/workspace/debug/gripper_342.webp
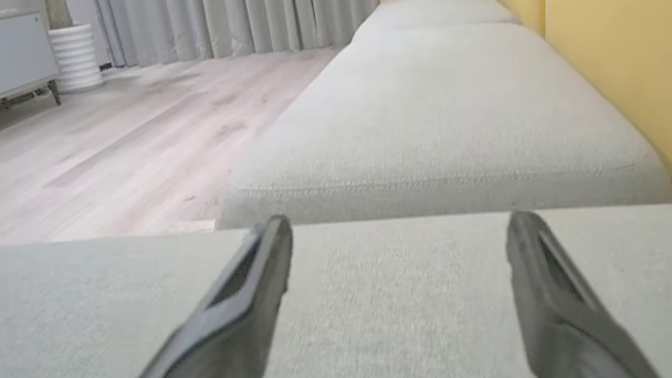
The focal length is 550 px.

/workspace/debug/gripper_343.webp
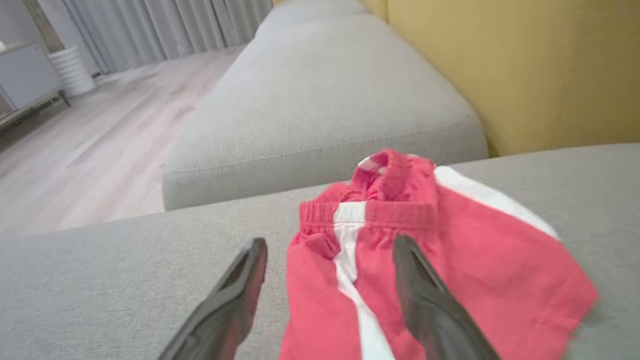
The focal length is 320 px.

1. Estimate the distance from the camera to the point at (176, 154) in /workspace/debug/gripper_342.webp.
1.96 m.
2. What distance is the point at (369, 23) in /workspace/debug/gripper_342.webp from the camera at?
2.04 m.
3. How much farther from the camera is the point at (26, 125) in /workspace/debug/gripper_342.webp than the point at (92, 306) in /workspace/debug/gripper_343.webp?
2.46 m.
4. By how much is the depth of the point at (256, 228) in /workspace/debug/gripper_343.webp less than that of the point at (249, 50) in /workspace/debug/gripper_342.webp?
3.55 m.
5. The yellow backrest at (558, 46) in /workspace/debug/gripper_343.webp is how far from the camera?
0.40 m.
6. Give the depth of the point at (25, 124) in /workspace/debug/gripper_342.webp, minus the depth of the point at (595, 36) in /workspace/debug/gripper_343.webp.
2.33 m.
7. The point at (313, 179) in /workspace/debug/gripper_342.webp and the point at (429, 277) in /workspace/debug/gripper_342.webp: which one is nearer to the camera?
The point at (429, 277) in /workspace/debug/gripper_342.webp.
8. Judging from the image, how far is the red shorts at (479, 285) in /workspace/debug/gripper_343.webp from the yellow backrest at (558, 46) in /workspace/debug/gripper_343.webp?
0.37 m.
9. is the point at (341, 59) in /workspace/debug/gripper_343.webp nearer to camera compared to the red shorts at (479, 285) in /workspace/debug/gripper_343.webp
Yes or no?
No.
